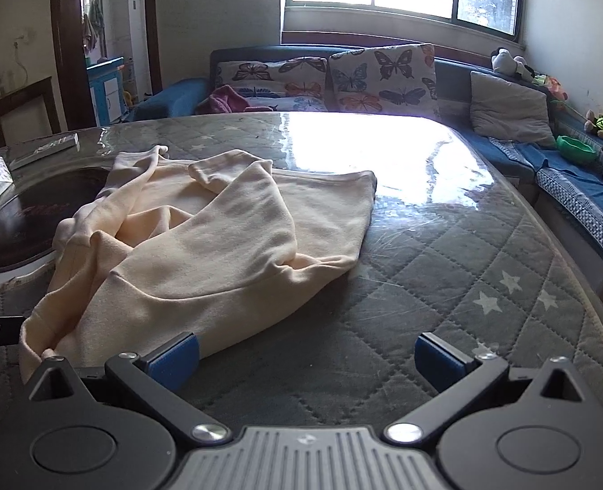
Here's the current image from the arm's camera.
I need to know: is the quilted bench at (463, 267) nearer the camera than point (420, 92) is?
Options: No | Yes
Yes
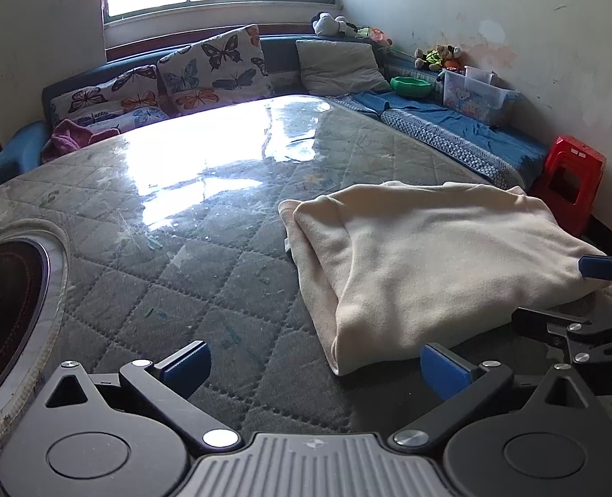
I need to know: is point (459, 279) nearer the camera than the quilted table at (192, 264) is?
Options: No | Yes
Yes
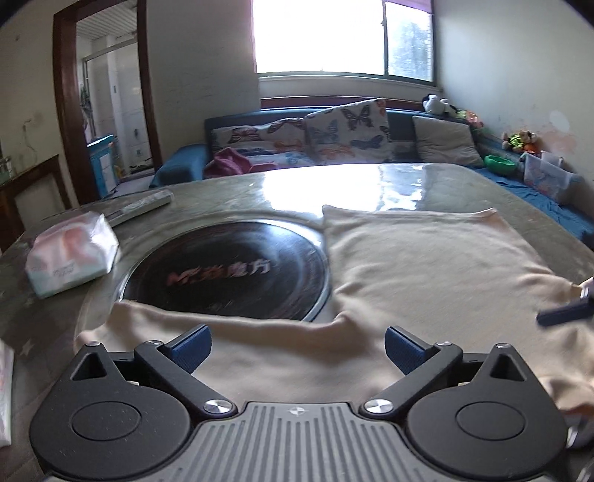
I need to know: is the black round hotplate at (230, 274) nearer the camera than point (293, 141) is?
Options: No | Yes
Yes
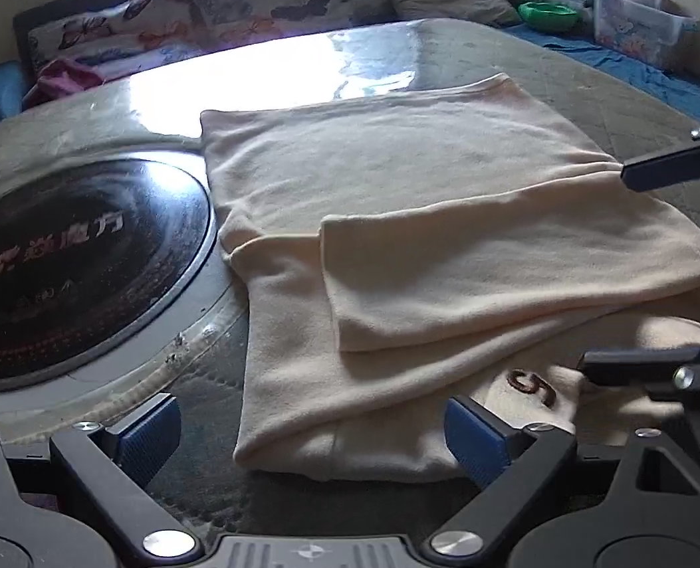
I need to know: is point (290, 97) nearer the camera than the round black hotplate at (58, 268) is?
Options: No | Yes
No
